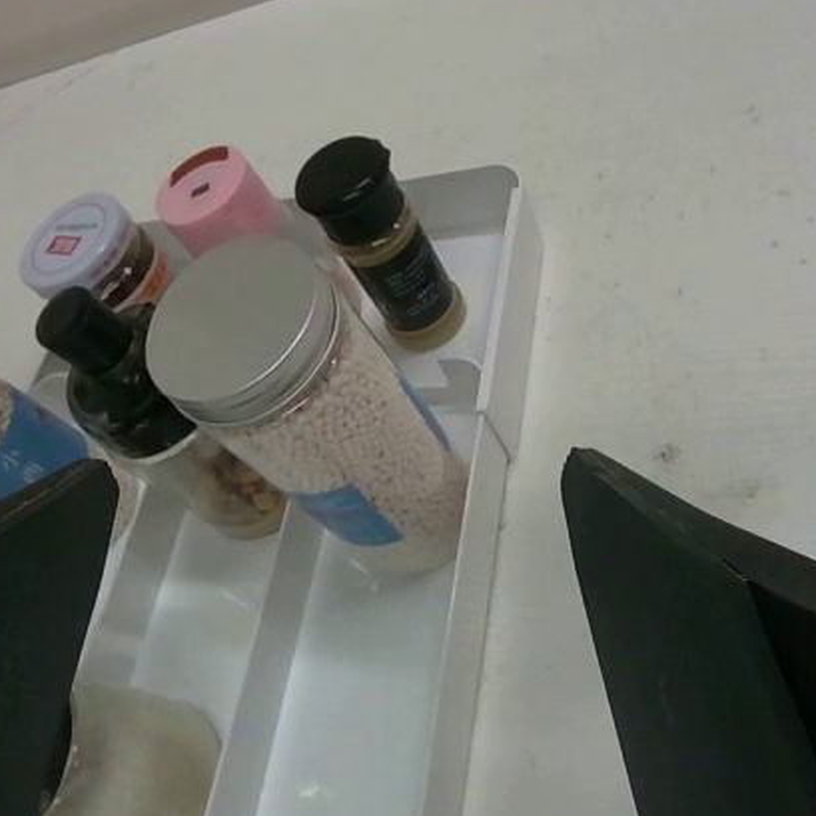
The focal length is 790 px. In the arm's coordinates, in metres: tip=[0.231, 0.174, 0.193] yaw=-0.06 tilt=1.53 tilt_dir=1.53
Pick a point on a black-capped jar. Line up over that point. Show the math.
Black-capped jar: at (348, 188)
Spot straight below the gripper: (560, 698)
Error right in the image ≈ -0.028 m
Error up in the image ≈ 0.168 m
Image right, in the arm's axes = (cos(yaw), sin(yaw)) = (cos(-0.06), sin(-0.06)) = (0.998, -0.060)
Image up, in the arm's axes = (-sin(yaw), cos(yaw)) = (0.060, 0.998)
Move = error right × image right + error up × image up = -0.028 × (0.998, -0.060) + 0.168 × (0.060, 0.998) = (-0.018, 0.169) m
Goal = tip + move = (0.231, 0.174) + (-0.018, 0.169) = (0.213, 0.343) m
Length of the move = √((-0.018)² + 0.169²) = 0.170 m
Lined up already (within 0.02 m)? 0.170 ≥ 0.02, so no
